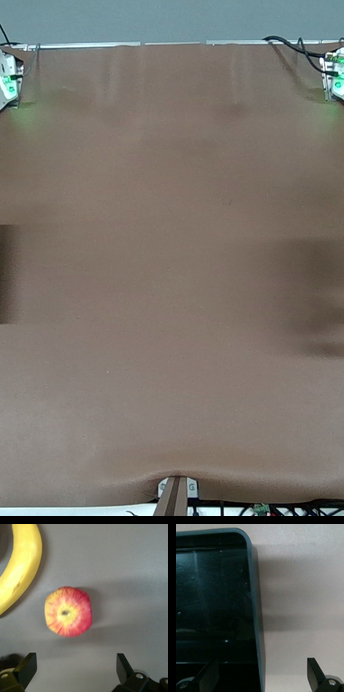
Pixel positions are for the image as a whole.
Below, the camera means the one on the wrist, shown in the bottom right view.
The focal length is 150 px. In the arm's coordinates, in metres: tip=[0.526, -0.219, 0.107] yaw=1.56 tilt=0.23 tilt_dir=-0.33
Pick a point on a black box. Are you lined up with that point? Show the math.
Black box: pixel (198, 609)
Where the gripper would land: (263, 658)
Offset right in the picture ≈ -0.130 m
Offset up in the picture ≈ 0.018 m
Picture right, in the arm's axes = (cos(yaw), sin(yaw)) = (cos(1.56), sin(1.56)) = (0.011, 1.000)
Picture up, in the arm's axes = (-sin(yaw), cos(yaw)) = (-1.000, 0.011)
Move = offset right × picture right + offset up × picture up = -0.130 × (0.011, 1.000) + 0.018 × (-1.000, 0.011) = (-0.019, -0.130) m
Target = tip + move = (0.526, -0.219) + (-0.019, -0.130) = (0.507, -0.349) m
Length of the move = √((-0.019)² + (-0.130)²) = 0.131 m
Lined up (within 0.02 m)? 0.131 ≥ 0.02, so no
